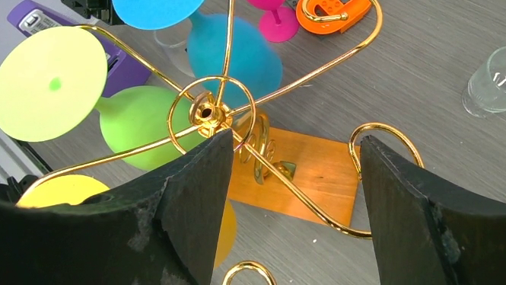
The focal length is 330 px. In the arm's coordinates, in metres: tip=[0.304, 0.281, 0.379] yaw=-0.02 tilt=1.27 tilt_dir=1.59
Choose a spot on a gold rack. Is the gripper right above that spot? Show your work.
Gold rack: at (227, 110)
Where the gripper would land: (329, 207)
Offset right in the image ≈ -0.050 m
Offset up in the image ≈ 0.034 m
Image right, in the arm's axes = (cos(yaw), sin(yaw)) = (cos(-0.02), sin(-0.02)) = (1.000, -0.020)
Image up, in the arm's axes = (-sin(yaw), cos(yaw)) = (0.020, 1.000)
Move = offset right × image right + offset up × image up = -0.050 × (1.000, -0.020) + 0.034 × (0.020, 1.000) = (-0.049, 0.035) m
Goal = tip + move = (0.304, 0.281) + (-0.049, 0.035) = (0.255, 0.316) m
Length of the move = √((-0.049)² + 0.035²) = 0.060 m
Lined up (within 0.02 m)? 0.060 ≥ 0.02, so no
